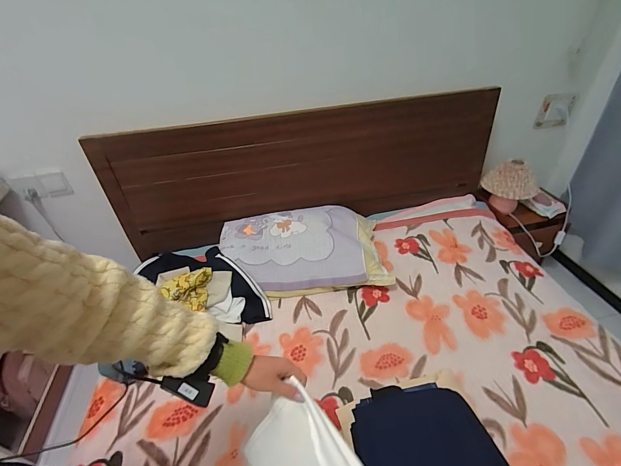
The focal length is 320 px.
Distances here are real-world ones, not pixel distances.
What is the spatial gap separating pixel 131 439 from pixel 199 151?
863 mm

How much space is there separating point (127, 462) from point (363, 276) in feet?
2.583

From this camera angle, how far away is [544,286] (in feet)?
3.505

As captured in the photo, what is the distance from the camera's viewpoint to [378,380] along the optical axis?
33.60 inches

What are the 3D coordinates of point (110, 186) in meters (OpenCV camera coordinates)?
(-0.719, -0.166, 1.138)

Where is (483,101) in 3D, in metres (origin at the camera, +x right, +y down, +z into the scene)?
(0.667, -0.509, 1.223)

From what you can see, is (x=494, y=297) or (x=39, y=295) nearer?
(x=39, y=295)

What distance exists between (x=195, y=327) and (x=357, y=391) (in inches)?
22.36

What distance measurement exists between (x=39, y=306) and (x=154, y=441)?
2.202 feet

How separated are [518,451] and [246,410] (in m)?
0.639

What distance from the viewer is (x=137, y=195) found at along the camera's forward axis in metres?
1.166

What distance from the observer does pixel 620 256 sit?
4.470ft

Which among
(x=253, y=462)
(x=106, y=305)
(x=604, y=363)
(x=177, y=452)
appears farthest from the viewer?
(x=604, y=363)

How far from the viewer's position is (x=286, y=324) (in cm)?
101.6

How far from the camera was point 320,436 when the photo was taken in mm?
458

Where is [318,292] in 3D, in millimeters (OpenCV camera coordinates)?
(27, 203, 1089)

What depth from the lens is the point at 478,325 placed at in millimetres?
948

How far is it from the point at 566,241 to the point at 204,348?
178.9cm

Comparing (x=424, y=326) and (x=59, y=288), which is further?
(x=424, y=326)

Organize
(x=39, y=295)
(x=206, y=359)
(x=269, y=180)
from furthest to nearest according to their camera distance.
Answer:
(x=269, y=180) → (x=206, y=359) → (x=39, y=295)

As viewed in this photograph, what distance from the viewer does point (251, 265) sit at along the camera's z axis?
1100mm

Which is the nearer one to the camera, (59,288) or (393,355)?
(59,288)

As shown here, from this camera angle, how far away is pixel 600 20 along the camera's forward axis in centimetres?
123.5
